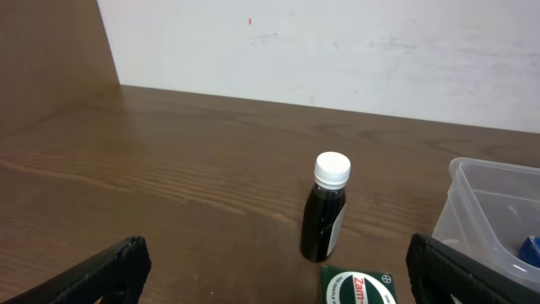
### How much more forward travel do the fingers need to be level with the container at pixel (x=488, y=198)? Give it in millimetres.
149

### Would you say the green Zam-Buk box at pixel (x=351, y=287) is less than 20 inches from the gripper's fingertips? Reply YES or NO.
YES.

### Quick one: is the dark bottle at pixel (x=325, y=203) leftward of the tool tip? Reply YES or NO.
NO.

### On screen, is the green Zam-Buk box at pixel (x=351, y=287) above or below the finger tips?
Below.

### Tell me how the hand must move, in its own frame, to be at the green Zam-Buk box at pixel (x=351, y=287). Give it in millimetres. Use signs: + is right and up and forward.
[67, -129, 84]

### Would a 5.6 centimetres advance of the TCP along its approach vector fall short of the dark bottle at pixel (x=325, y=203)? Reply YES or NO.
YES.

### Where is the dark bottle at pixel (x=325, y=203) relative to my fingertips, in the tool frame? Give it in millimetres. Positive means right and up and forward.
[47, -76, 128]

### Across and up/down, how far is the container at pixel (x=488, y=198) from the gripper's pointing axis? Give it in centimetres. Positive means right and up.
[21.2, -8.6]

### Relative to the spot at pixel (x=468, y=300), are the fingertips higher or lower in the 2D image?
Higher.

